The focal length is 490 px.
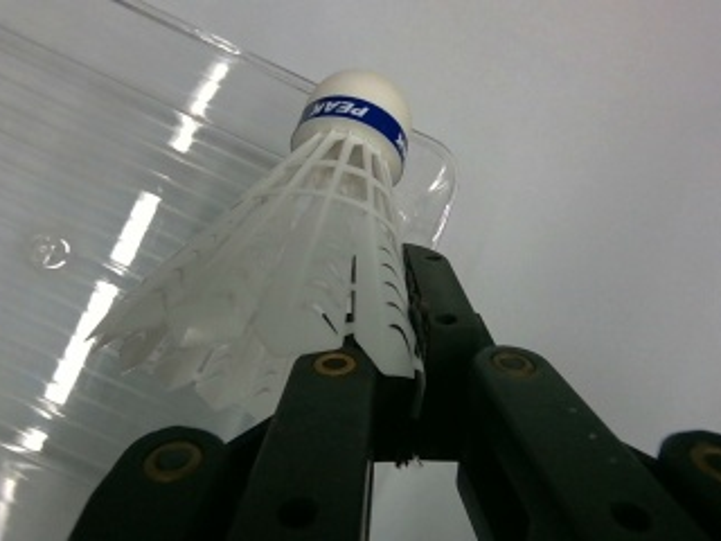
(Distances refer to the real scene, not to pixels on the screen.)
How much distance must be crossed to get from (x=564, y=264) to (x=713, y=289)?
0.07 m

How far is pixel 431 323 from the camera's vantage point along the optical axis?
0.09 meters

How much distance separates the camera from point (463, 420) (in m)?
0.08

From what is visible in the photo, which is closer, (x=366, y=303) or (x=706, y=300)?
(x=366, y=303)

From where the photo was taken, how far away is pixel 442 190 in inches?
8.58

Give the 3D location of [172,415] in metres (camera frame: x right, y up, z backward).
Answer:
(-0.076, -0.059, -0.196)

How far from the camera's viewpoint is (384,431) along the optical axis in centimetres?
8.1

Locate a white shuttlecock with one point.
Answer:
(309, 264)

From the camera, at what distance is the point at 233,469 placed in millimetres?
61

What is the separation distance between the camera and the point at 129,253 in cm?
19.8

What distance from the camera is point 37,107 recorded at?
0.649 ft

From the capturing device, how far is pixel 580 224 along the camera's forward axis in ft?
0.74

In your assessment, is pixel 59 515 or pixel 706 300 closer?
pixel 59 515

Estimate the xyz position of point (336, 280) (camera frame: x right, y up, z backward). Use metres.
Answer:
(-0.005, -0.002, -0.095)

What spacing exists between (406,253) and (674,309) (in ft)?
0.56

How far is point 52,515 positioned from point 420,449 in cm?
18.1

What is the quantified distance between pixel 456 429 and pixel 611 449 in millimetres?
28

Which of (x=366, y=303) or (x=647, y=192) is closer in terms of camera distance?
(x=366, y=303)
